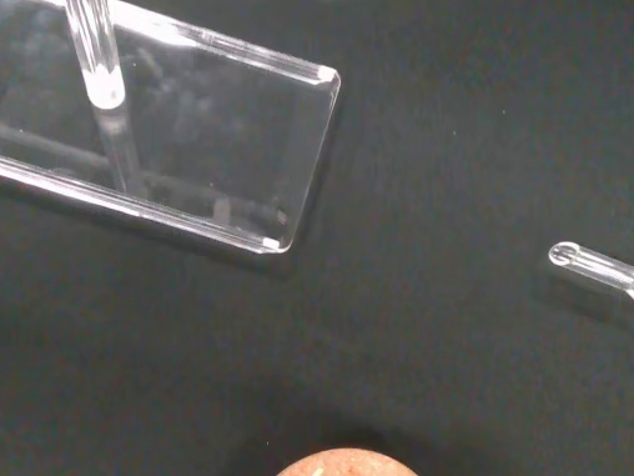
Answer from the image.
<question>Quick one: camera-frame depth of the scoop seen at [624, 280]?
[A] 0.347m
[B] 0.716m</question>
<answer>A</answer>
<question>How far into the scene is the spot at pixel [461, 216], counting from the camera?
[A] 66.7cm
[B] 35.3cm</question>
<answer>B</answer>
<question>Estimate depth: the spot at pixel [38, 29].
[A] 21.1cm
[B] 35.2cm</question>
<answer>B</answer>
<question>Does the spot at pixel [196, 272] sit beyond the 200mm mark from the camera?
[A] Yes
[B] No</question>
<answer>A</answer>
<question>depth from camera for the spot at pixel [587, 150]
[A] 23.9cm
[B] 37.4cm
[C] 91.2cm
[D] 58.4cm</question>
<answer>B</answer>
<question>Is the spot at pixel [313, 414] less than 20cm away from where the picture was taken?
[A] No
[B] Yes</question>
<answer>A</answer>
